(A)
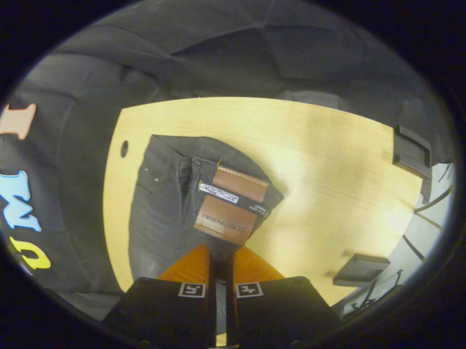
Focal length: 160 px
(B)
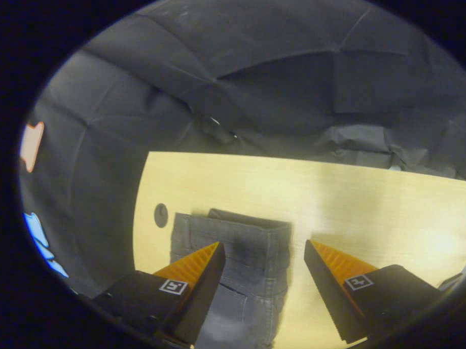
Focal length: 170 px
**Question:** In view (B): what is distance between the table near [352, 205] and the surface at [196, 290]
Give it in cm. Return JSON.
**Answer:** {"answer_cm": 16.0}

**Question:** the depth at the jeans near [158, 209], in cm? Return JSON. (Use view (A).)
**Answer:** {"answer_cm": 22.8}

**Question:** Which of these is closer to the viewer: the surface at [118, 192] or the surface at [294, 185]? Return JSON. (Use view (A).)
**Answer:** {"answer": "surface at [294, 185]"}

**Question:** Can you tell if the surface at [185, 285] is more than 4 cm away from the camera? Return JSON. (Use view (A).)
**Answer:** {"answer": true}

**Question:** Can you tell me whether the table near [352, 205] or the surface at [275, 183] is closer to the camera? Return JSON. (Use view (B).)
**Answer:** {"answer": "table near [352, 205]"}

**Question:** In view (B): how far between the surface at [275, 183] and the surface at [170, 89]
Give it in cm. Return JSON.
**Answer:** {"answer_cm": 54.2}

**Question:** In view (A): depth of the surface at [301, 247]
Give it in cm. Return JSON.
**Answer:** {"answer_cm": 15.7}

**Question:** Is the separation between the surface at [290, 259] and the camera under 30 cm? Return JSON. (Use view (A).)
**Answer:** {"answer": true}

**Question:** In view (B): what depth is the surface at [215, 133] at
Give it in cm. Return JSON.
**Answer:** {"answer_cm": 82.2}

